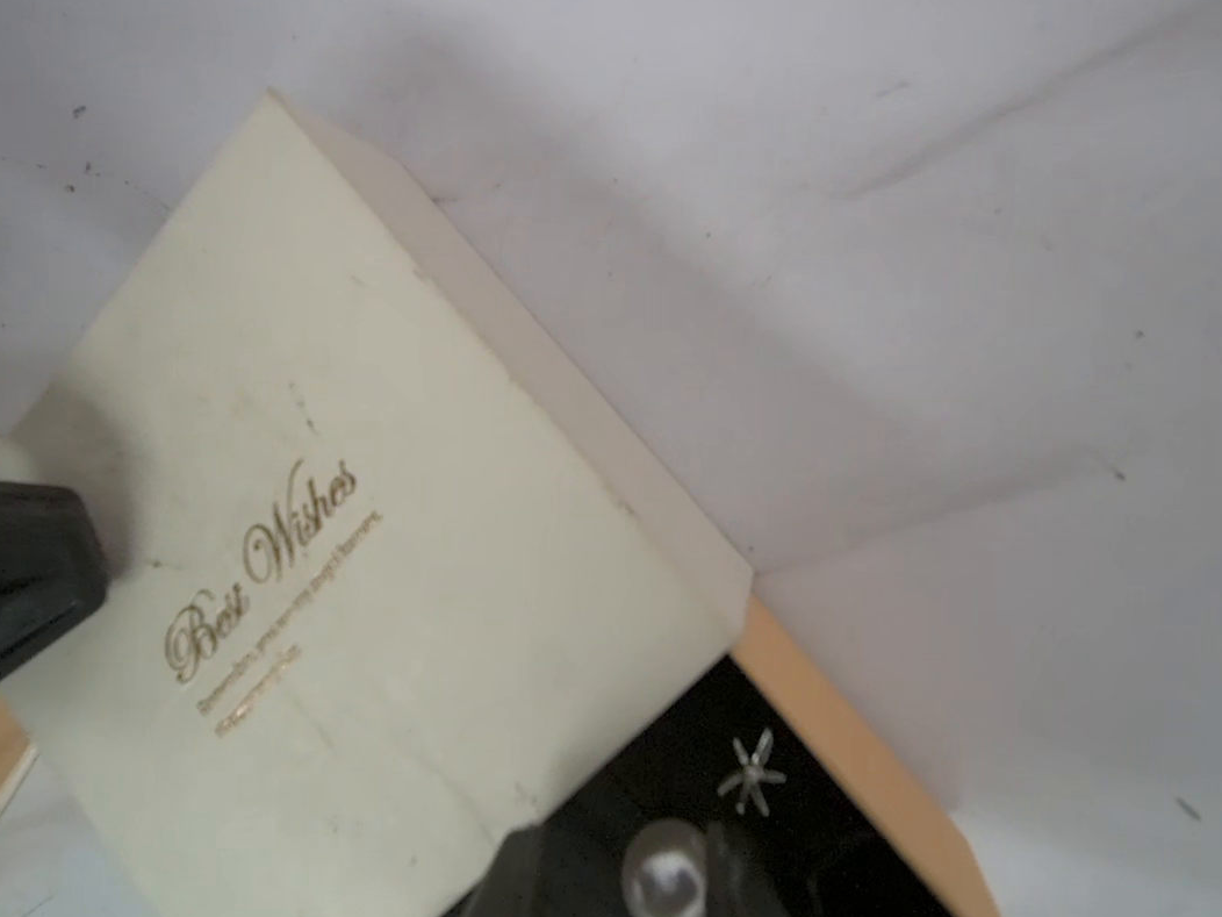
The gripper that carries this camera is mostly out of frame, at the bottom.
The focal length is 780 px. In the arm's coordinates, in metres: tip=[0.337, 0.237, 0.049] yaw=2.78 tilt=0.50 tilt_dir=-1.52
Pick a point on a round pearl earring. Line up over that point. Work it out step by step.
Round pearl earring: pixel (665, 880)
Going straight down, the gripper lands at: (646, 835)
Gap right in the picture ≈ 0.004 m
Gap up in the picture ≈ -0.004 m
Picture right, in the arm's axes = (cos(yaw), sin(yaw)) = (cos(2.78), sin(2.78)) = (-0.935, 0.354)
Picture up, in the arm's axes = (-sin(yaw), cos(yaw)) = (-0.354, -0.935)
Move = gap right × picture right + gap up × picture up = 0.004 × (-0.935, 0.354) + (-0.004) × (-0.354, -0.935) = (-0.002, 0.005) m
New position = tip + move = (0.337, 0.237) + (-0.002, 0.005) = (0.335, 0.242) m
Distance to move = √((-0.002)² + 0.005²) = 0.005 m
Lined up already (within 0.02 m)? 0.005 < 0.02, so yes
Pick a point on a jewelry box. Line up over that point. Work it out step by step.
Jewelry box: pixel (373, 517)
Going straight down, the gripper lands at: (646, 835)
Gap right in the picture ≈ -0.035 m
Gap up in the picture ≈ 0.041 m
Picture right, in the arm's axes = (cos(yaw), sin(yaw)) = (cos(2.78), sin(2.78)) = (-0.935, 0.354)
Picture up, in the arm's axes = (-sin(yaw), cos(yaw)) = (-0.354, -0.935)
Move = gap right × picture right + gap up × picture up = -0.035 × (-0.935, 0.354) + 0.041 × (-0.354, -0.935) = (0.018, -0.051) m
New position = tip + move = (0.337, 0.237) + (0.018, -0.051) = (0.355, 0.186) m
Distance to move = √(0.018² + (-0.051)²) = 0.054 m
Lined up already (within 0.02 m)? 0.054 ≥ 0.02, so no
